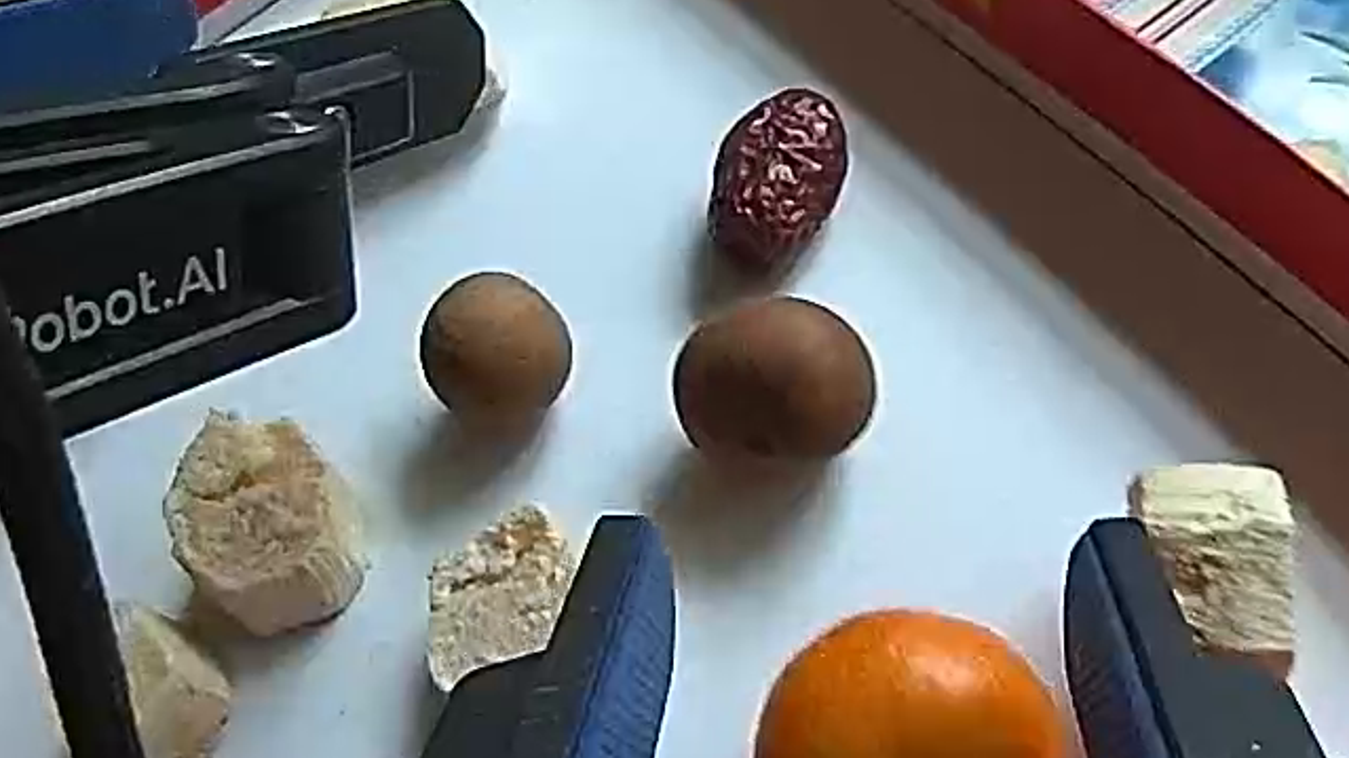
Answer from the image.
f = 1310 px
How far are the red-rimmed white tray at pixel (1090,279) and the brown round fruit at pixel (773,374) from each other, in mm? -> 52 mm.
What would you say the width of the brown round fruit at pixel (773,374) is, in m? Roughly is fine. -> 0.03 m.
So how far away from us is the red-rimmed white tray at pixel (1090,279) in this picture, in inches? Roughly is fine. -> 7 in.
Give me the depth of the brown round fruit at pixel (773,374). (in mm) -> 163 mm.
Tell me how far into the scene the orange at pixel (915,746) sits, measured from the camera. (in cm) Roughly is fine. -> 12 cm.
